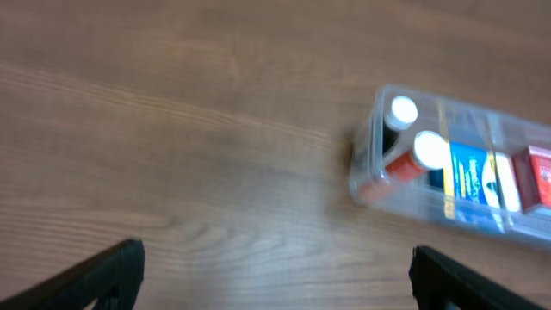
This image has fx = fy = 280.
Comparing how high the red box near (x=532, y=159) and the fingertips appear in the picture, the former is higher.
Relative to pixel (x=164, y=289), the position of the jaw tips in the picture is higher.
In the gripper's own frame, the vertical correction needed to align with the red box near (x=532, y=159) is 91 mm down.
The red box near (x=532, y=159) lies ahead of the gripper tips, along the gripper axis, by 252 mm.
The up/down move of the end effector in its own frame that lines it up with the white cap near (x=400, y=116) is 21 mm down.
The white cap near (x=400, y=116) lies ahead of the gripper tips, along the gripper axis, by 213 mm.
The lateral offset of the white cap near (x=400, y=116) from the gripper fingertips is 132 mm to the right.
